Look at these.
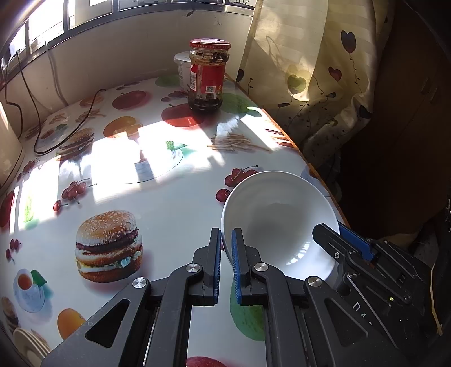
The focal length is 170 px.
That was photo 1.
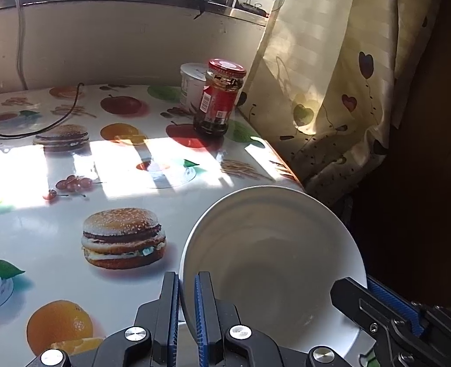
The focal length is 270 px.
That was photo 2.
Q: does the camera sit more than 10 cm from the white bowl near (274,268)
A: yes
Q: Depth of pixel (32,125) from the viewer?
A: 37.0 cm
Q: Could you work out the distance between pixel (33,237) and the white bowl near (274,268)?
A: 24.8 cm
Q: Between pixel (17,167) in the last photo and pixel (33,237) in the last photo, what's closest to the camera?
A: pixel (33,237) in the last photo
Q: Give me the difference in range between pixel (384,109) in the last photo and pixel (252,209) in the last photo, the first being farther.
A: 34.9 cm
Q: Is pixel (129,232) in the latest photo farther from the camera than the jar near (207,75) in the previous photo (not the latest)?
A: yes
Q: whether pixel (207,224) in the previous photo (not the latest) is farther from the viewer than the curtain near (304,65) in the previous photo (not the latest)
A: no
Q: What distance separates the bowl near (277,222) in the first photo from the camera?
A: 16.5 cm
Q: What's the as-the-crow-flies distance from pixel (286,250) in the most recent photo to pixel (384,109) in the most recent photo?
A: 51.3 cm
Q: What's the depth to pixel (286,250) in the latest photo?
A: 17.0 cm
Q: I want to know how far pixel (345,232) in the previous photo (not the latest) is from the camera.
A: 13.3 cm
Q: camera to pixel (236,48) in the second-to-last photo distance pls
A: 39.4 cm
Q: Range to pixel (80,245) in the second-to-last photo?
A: 14.5 cm
